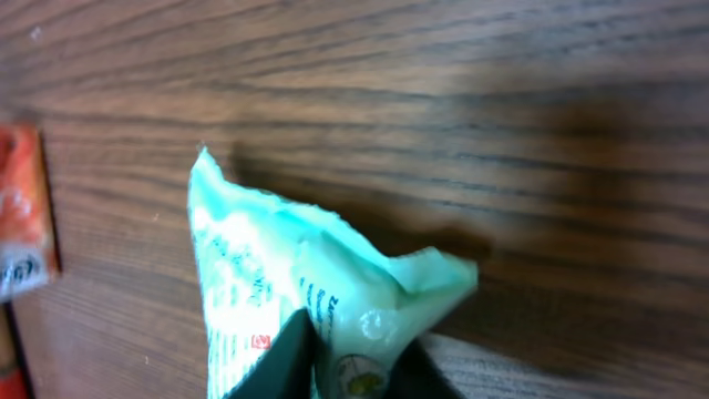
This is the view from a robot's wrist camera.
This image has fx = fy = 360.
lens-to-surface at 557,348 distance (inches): 3
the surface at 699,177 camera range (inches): 3
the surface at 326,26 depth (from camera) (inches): 4
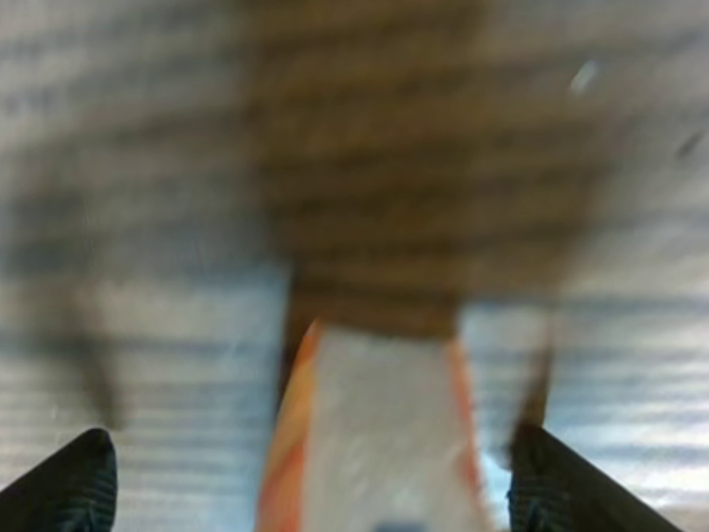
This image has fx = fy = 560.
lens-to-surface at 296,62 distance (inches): 3
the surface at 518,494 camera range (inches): 3
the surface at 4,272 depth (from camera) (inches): 3
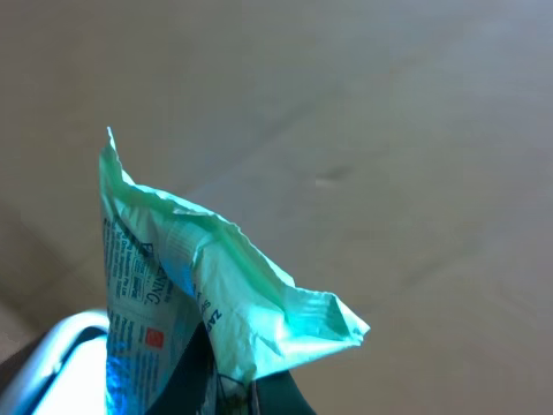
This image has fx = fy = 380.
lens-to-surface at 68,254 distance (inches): 9
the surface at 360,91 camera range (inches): 8
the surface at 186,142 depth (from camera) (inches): 8
